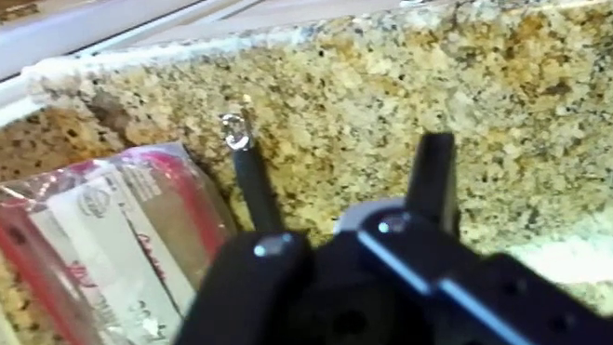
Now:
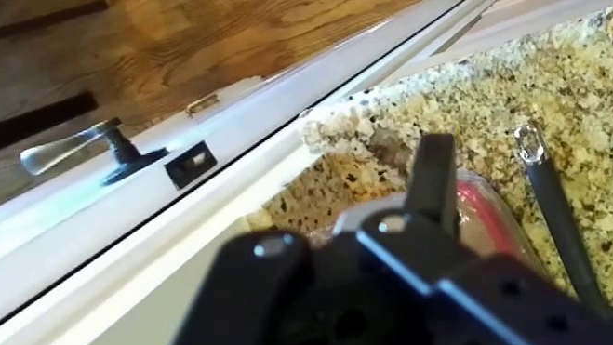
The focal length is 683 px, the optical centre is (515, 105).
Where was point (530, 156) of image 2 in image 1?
[236, 142]
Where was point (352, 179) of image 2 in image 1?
[73, 134]
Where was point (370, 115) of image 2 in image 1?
[93, 78]
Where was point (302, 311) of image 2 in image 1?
on the gripper
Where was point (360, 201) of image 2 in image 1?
[79, 156]
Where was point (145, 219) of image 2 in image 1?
out of view
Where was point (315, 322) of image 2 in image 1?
on the gripper
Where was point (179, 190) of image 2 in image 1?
out of view
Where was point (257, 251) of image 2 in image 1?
on the gripper
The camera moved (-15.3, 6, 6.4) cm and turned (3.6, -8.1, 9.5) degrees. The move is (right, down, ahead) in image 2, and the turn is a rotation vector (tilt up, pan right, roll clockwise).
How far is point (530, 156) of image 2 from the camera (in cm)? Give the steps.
Same point in image 1: (236, 142)
Lens distortion: small
Corrected for the turn = (236, 142) rotated by (-3.6, 8.1, -9.5) degrees = (354, 219)
Shift in x = 354 − 530 = -176 px
Pixels from centre = 354 − 515 = -161 px
Depth = (focal length × move right − pixels from centre × move ahead) / shift = (683 × (-15.3) − (-161) × 6.4) / (-176) = (-10449.9 − (-1030.4)) / (-176) = -9419.5 / (-176) = 53.5 cm
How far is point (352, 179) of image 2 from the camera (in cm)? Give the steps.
Same point in image 1: (73, 134)
Lens distortion: small
Corrected for the turn = (73, 134) rotated by (-3.6, 8.1, -9.5) degrees = (209, 233)
Shift in x = 209 − 352 = -143 px
Pixels from centre = 209 − 515 = -306 px
Depth = (focal length × move right − pixels from centre × move ahead) / shift = (683 × (-15.3) − (-306) × 6.4) / (-143) = (-10449.9 − (-1958.4)) / (-143) = -8491.5 / (-143) = 59.4 cm
